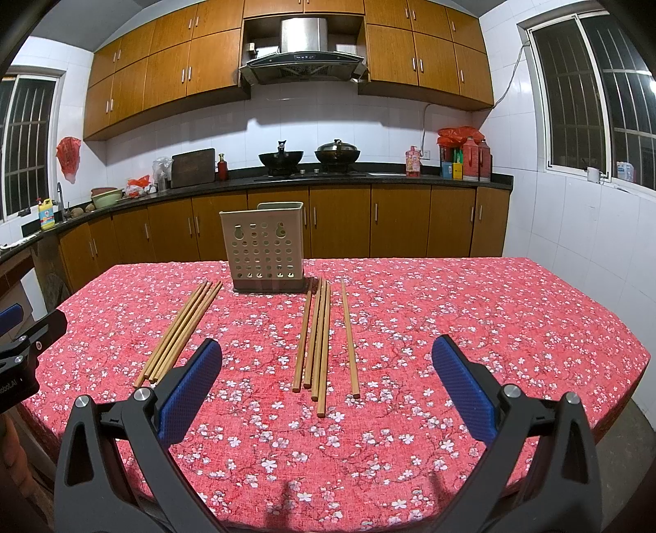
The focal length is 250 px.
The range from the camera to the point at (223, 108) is 168.5 centimetres.
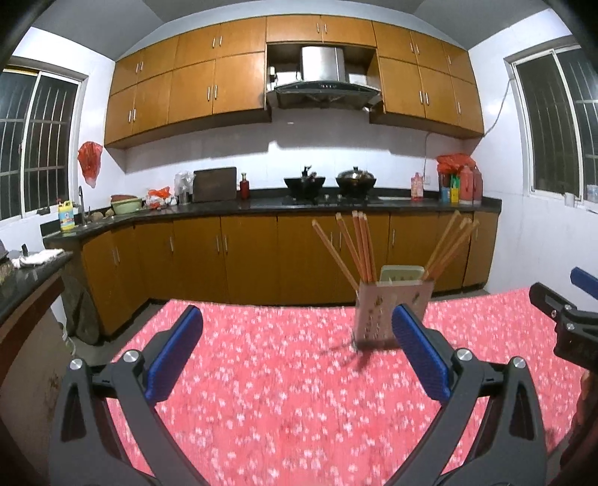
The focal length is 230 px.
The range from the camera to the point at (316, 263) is 155.1 centimetres.
